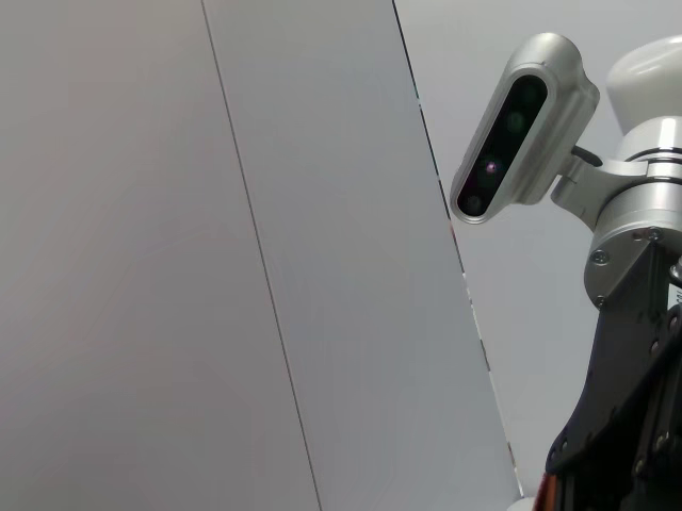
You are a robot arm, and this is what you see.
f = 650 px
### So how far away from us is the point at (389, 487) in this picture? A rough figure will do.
Close to 65 cm.

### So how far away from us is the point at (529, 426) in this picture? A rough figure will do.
Close to 89 cm.

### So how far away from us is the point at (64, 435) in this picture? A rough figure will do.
Close to 39 cm.

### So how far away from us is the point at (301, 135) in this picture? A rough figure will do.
Close to 67 cm.

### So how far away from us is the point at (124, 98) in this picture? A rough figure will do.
Close to 49 cm.

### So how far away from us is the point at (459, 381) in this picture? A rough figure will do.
Close to 84 cm.

